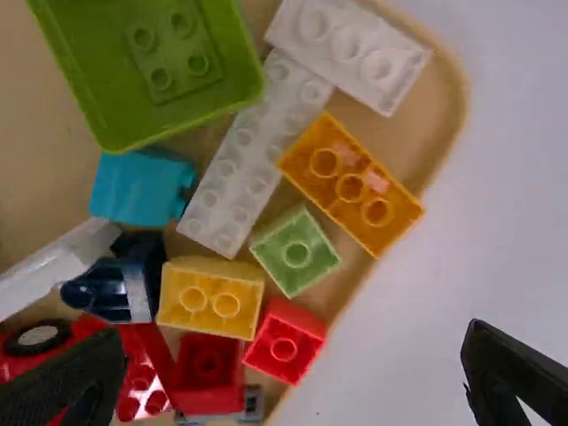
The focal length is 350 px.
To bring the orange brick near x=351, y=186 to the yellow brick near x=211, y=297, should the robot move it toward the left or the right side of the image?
left

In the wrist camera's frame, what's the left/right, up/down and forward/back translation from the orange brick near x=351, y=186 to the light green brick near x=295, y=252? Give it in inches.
left by 1.0 in; down by 1.2 in; forward by 0.3 in

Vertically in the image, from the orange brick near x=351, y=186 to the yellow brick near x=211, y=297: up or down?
down

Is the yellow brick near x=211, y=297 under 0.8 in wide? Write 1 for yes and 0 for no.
0

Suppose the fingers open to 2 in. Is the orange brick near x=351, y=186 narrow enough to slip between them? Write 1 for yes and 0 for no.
1

